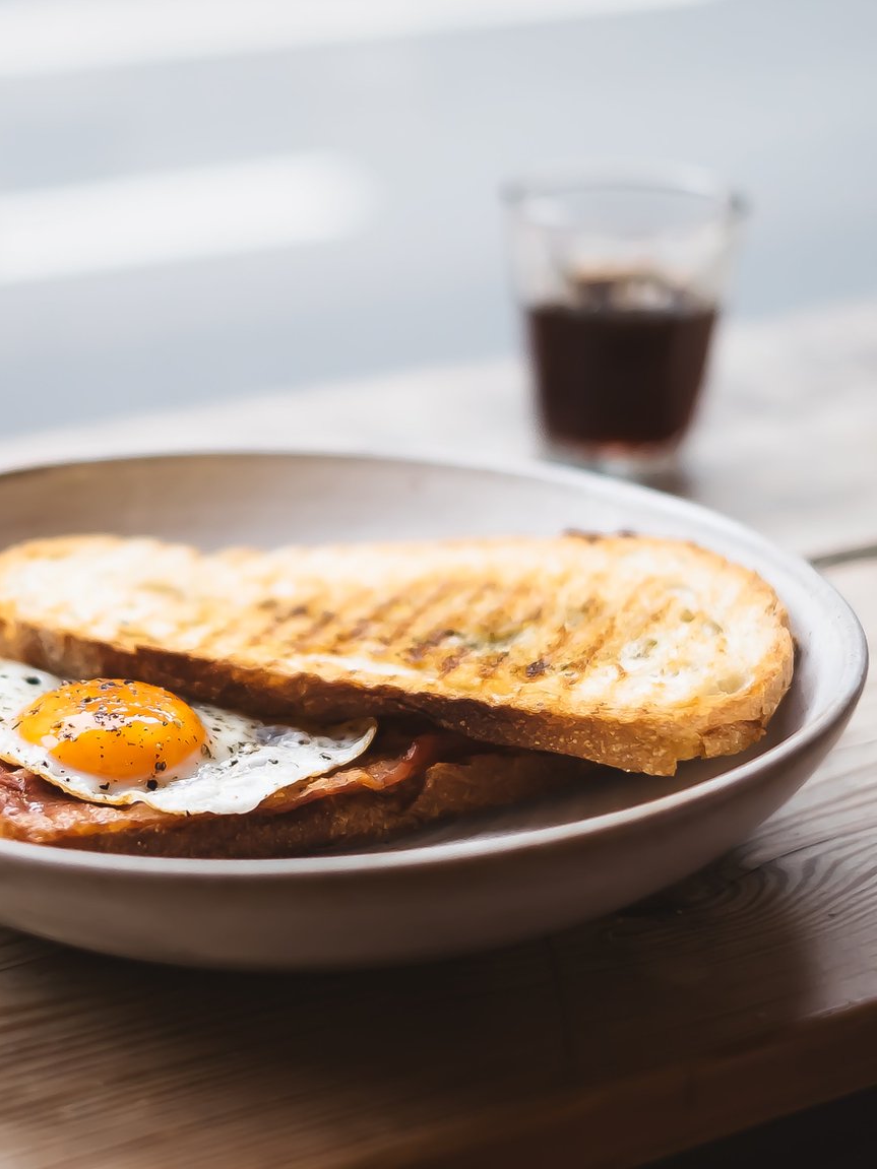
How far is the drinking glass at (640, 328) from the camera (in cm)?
76.6
